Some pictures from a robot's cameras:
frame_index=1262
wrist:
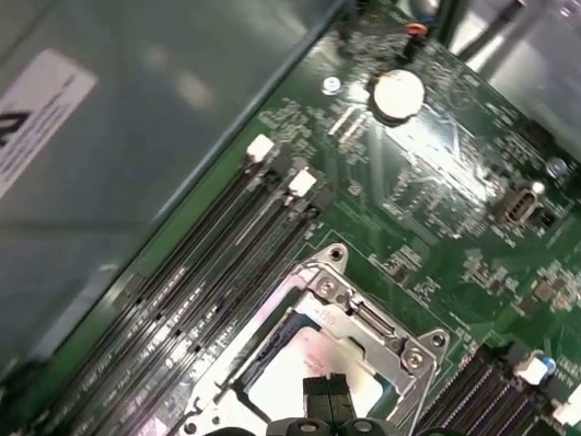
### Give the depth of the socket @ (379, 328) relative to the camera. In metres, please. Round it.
0.17 m

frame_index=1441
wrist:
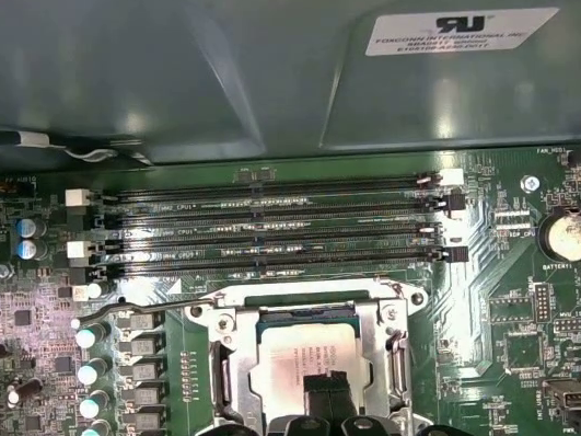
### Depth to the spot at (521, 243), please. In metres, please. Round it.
0.18 m

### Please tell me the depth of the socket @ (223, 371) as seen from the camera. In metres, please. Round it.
0.18 m

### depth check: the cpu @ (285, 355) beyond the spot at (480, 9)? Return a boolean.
True

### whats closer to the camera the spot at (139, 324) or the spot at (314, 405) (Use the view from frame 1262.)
The spot at (314, 405)

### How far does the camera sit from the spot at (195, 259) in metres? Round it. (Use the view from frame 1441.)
0.19 m

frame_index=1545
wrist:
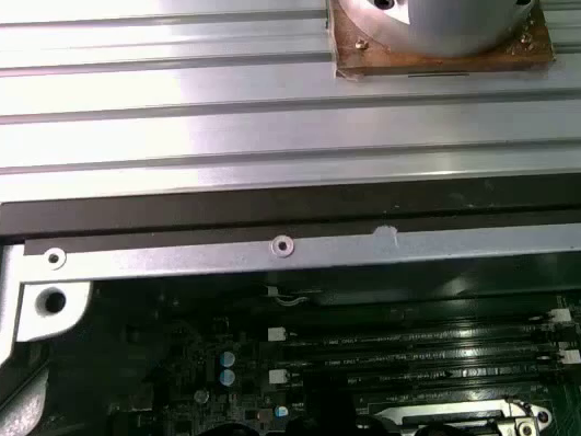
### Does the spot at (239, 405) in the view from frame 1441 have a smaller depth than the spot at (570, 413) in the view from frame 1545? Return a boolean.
True

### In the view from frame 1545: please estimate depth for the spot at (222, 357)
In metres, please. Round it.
0.22 m

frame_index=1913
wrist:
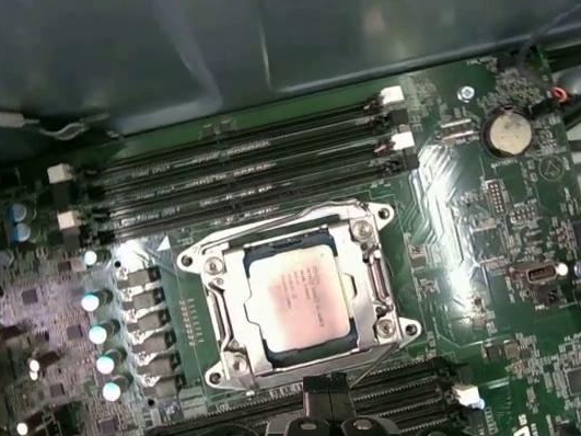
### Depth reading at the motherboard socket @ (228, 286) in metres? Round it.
0.20 m

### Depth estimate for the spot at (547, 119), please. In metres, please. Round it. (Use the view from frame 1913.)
0.21 m

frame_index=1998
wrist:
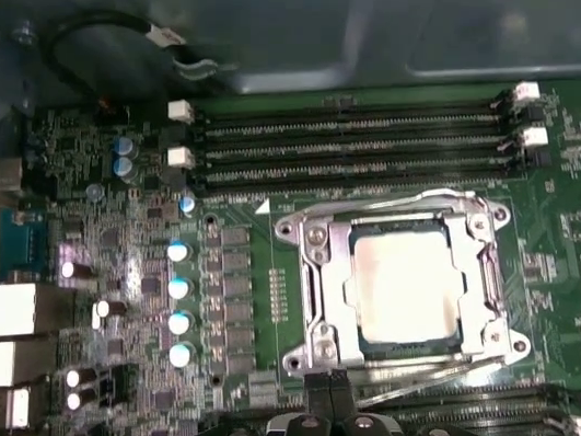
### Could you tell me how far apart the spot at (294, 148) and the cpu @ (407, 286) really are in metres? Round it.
0.08 m

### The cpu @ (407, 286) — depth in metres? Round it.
0.17 m

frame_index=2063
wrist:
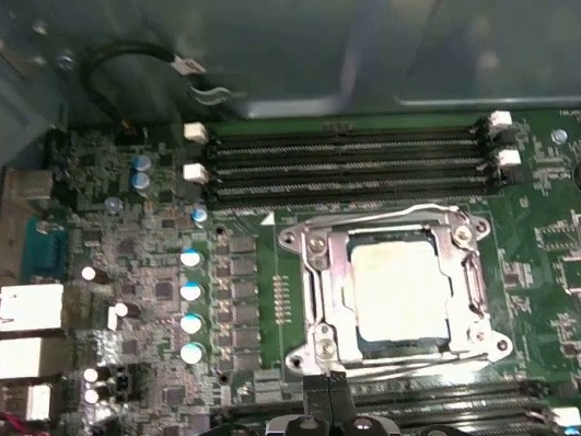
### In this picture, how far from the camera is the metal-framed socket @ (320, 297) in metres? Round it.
0.19 m

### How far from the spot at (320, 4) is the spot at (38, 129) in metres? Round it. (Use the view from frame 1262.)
0.12 m

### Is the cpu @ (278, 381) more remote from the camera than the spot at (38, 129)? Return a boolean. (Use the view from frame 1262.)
True

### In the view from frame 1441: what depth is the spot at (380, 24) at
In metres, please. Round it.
0.07 m

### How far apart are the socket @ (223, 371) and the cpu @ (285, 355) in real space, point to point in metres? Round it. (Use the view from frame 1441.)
0.03 m

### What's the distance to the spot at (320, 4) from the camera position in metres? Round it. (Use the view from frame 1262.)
0.16 m

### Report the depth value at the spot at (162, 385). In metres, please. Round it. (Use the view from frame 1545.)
0.22 m

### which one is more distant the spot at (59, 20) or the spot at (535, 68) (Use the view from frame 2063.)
The spot at (535, 68)

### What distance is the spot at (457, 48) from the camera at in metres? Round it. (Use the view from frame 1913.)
0.20 m

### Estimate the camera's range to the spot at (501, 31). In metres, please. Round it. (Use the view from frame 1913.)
0.19 m

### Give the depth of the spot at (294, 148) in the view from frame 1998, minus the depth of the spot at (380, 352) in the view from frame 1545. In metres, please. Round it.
-0.03 m

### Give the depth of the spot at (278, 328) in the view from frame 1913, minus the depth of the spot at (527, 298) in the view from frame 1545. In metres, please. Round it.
-0.03 m

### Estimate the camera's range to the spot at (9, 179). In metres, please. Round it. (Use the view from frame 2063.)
0.18 m

